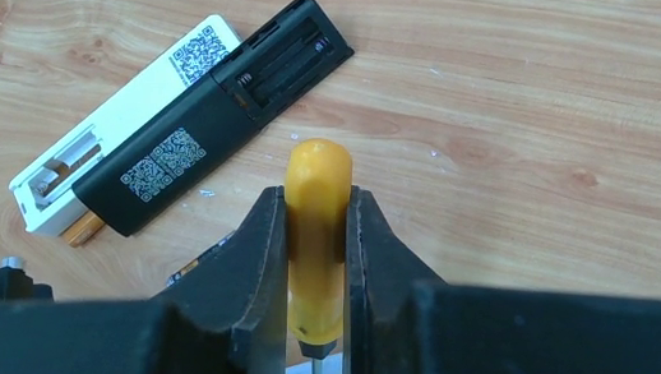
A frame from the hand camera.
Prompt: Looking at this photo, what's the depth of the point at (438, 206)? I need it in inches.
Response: 9.7 inches

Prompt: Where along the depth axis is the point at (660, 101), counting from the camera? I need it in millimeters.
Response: 229 millimeters

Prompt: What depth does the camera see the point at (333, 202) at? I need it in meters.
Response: 0.128 meters

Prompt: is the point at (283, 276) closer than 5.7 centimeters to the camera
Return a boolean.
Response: false

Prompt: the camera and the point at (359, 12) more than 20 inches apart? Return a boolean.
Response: false

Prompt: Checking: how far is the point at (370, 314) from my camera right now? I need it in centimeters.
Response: 7.1 centimeters

